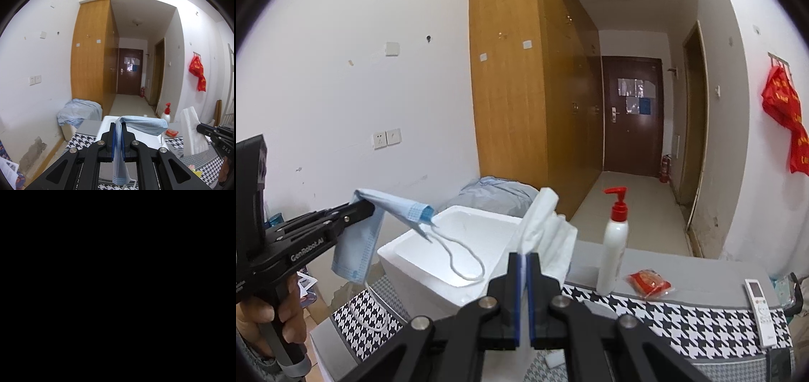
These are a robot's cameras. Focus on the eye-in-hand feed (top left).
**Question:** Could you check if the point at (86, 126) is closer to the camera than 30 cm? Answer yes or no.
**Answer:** no

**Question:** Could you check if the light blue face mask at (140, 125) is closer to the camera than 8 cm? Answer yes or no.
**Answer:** no

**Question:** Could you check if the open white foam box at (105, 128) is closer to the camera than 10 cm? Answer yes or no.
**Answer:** no

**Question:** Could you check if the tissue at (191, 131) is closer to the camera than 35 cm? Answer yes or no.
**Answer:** yes

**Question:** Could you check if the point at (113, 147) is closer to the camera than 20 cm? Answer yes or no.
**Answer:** yes

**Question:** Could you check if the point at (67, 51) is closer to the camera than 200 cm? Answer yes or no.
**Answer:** yes

